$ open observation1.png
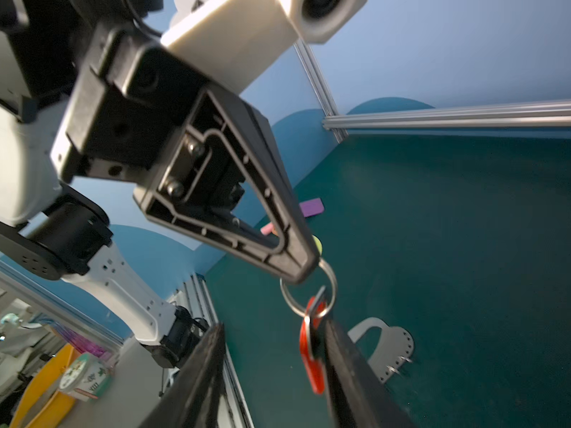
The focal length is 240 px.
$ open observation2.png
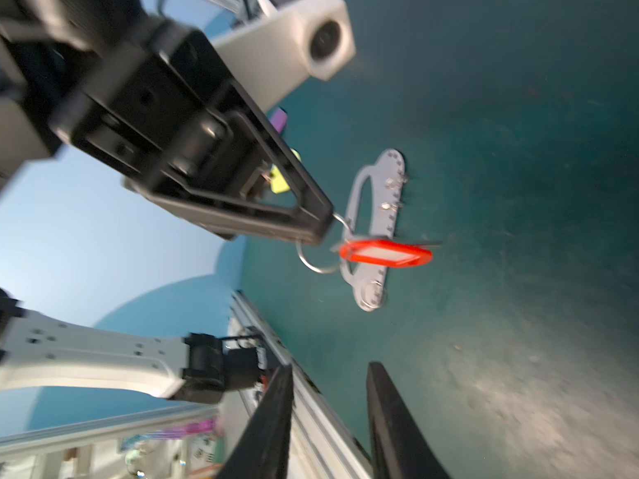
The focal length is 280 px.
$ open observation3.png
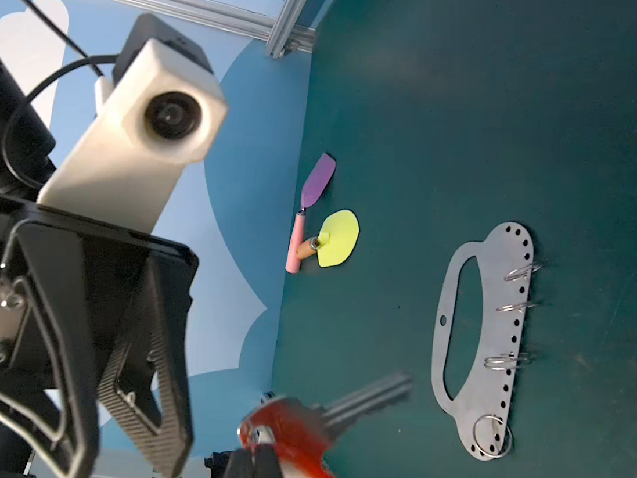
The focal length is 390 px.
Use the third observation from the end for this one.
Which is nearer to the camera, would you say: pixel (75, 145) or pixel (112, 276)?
Pixel (75, 145).
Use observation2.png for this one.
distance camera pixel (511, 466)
16.3 centimeters.
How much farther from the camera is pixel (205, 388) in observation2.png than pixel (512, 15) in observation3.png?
9.7 centimeters.
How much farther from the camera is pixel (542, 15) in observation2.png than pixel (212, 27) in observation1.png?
7.4 centimeters.
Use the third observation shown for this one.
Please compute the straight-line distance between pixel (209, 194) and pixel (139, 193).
67.1 centimeters.
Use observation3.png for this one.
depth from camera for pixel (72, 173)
13.9 centimeters.
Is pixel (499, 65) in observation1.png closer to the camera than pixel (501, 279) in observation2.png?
No.
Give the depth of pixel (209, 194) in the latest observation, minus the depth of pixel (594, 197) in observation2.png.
66.4 centimeters.
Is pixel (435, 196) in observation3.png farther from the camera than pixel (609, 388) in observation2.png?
Yes.
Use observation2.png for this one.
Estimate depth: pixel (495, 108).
18.1 centimeters.
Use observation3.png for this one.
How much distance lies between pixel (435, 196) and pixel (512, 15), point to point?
13.9 centimeters.
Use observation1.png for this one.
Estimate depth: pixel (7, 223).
25.3 centimeters.
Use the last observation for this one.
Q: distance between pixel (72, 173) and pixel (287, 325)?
61.3 centimeters.
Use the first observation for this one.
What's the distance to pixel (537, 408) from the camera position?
28.3 centimeters.
